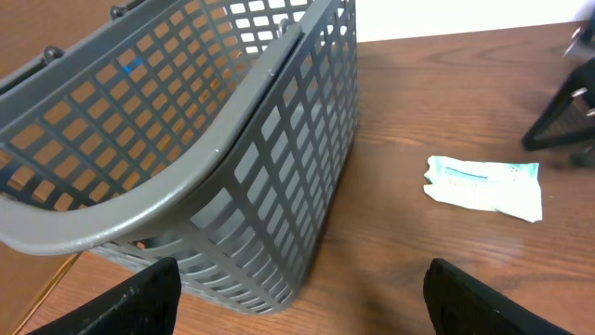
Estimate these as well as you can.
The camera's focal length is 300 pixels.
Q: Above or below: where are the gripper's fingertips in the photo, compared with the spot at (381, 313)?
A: above
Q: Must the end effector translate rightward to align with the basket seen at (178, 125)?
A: no
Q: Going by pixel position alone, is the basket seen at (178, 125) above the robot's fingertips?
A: yes
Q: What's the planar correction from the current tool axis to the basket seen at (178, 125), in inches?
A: left: 7.3 and down: 2.9
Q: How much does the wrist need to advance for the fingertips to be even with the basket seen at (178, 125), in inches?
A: 14.7
